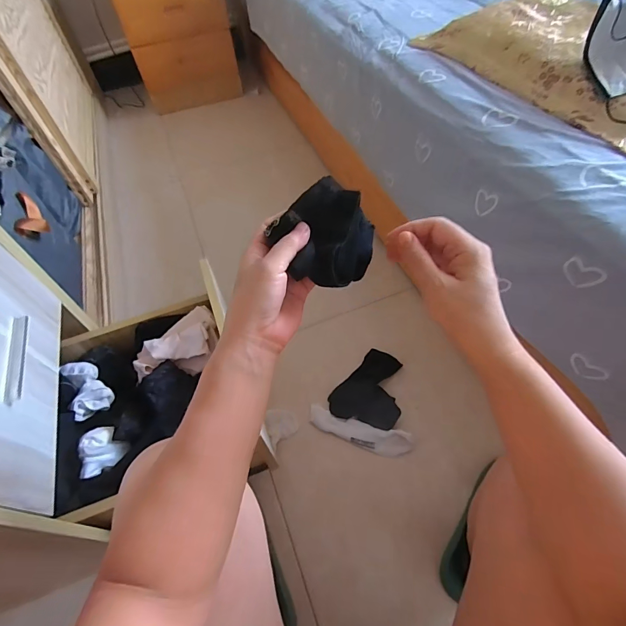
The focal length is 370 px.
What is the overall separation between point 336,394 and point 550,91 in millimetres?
677

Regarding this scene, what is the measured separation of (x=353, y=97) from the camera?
908 mm

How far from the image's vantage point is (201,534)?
27.7cm

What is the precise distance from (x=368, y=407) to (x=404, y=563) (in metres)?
0.290

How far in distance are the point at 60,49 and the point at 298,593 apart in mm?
1829

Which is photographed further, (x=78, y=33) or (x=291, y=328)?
(x=78, y=33)

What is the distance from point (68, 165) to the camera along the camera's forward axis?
1.069 m

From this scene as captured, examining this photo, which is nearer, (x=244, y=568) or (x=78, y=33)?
(x=244, y=568)

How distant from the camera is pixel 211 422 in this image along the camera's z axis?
29.5 cm

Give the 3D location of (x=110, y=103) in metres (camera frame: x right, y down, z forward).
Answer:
(-1.026, -1.064, 1.870)

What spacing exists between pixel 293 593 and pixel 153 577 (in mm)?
490

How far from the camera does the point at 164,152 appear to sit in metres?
1.556

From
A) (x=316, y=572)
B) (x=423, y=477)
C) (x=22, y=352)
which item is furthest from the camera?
(x=423, y=477)

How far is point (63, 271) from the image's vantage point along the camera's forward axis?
0.851 m

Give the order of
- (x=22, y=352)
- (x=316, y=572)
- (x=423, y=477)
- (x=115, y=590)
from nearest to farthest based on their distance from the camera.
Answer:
(x=115, y=590) → (x=22, y=352) → (x=316, y=572) → (x=423, y=477)

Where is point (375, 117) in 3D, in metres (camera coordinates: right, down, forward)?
(0.140, -0.438, 0.824)

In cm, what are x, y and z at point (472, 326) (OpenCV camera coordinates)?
(12.0, 1.0, 27.9)

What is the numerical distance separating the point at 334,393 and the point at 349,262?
0.557m

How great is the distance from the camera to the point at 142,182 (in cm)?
141.4

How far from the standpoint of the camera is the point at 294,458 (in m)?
0.765

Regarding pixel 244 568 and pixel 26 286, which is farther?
pixel 26 286

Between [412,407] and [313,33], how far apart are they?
1004 millimetres

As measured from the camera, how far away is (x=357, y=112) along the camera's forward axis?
912 mm
